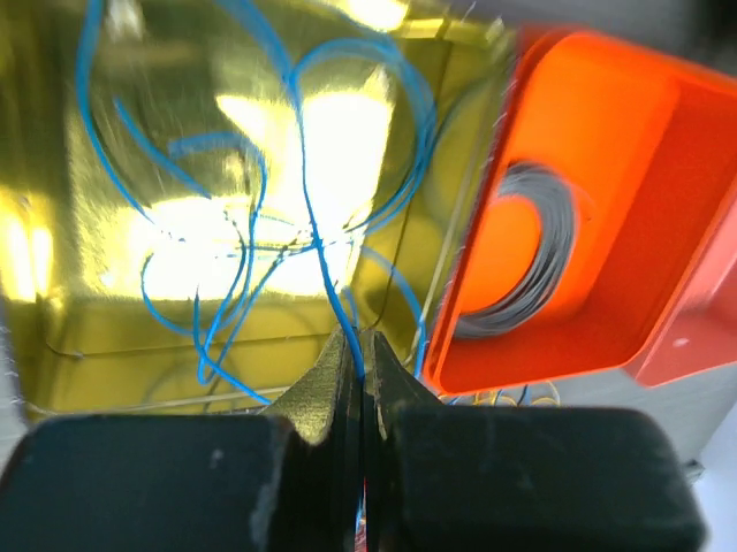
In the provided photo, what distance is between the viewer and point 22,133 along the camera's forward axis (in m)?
0.155

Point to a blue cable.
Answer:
(317, 230)

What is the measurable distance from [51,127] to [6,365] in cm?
8.5

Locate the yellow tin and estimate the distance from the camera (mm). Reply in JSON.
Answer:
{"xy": [81, 334], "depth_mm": 202}

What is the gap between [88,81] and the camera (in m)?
0.160

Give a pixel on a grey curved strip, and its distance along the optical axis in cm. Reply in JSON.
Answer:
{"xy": [555, 245], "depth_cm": 30.3}

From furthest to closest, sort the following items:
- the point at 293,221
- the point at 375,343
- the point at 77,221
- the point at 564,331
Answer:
the point at 564,331 > the point at 293,221 > the point at 77,221 > the point at 375,343

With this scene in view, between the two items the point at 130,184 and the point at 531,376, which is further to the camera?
the point at 531,376

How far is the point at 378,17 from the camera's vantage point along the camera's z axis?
188 millimetres

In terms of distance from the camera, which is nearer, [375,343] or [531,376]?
[375,343]

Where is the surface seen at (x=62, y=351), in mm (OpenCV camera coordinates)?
(-136, 32, 198)

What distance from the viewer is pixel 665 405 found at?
544 mm

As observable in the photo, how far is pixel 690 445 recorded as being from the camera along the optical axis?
2.178 ft

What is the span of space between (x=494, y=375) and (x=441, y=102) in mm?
160

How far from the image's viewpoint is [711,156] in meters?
0.276

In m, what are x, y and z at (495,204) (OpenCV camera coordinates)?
(0.075, -0.045, 0.270)

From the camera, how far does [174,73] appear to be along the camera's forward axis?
0.170 m

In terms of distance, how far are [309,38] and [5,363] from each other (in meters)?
0.162

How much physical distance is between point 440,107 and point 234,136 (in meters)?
0.096

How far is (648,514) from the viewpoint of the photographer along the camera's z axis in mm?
29
